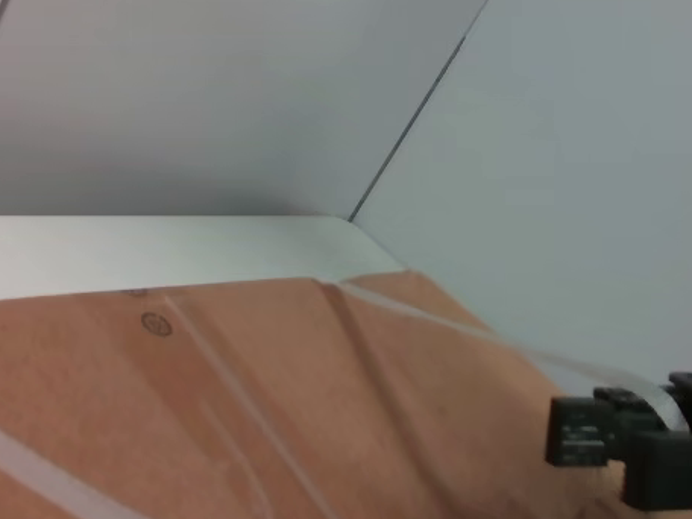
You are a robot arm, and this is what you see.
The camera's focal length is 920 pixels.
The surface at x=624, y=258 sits 798 mm from the camera.
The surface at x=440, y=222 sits 904 mm from the camera.
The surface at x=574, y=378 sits 807 mm from the camera.
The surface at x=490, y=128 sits 871 mm from the camera.
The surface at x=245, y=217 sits 821 mm from the camera.
